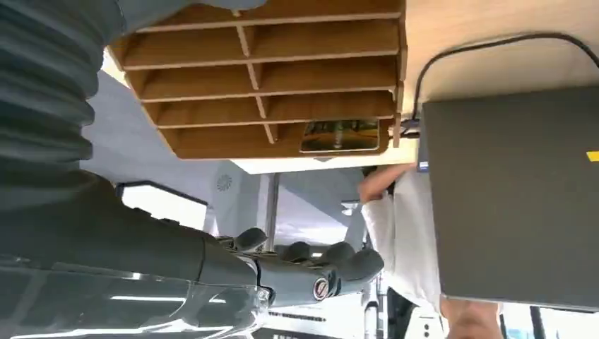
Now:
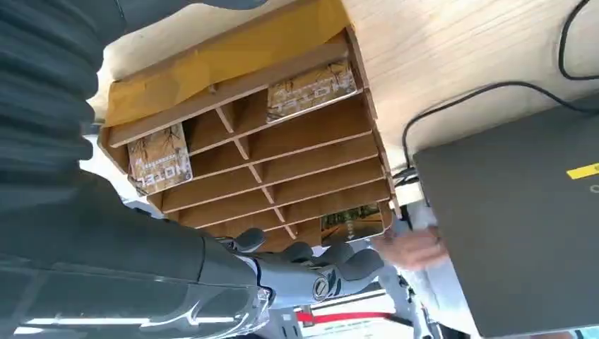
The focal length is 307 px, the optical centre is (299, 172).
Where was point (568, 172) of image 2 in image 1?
[588, 154]
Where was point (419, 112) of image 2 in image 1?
[451, 47]
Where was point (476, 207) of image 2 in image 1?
[476, 168]
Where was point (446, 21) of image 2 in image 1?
out of view
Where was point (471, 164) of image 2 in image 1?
[484, 124]
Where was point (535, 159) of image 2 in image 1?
[556, 134]
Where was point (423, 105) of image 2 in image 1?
[459, 38]
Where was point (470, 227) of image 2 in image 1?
[464, 186]
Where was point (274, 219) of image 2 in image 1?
[253, 113]
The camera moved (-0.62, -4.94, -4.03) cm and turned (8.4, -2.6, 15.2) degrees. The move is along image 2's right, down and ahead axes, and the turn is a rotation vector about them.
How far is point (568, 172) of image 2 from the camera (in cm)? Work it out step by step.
In image 1: (588, 154)
Lens distortion: small
Without the rotation = (588, 154) rotated by (-8.4, 2.6, -15.2) degrees = (601, 119)
Shift in y = 119 − 172 = -53 px
Pixels from centre = 119 − 172 = -53 px
Depth = (focal length × move down − pixels from centre × move ahead) / shift = (307 × (-4.94) − (-53) × (-4.03)) / (-53) = (-1516.58 − 213.59) / (-53) = -1730.17 / (-53) = 32.6 cm
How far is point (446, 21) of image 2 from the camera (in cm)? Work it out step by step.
In image 1: out of view, so can't triangulate
Estimated depth ≈ 26.1 cm
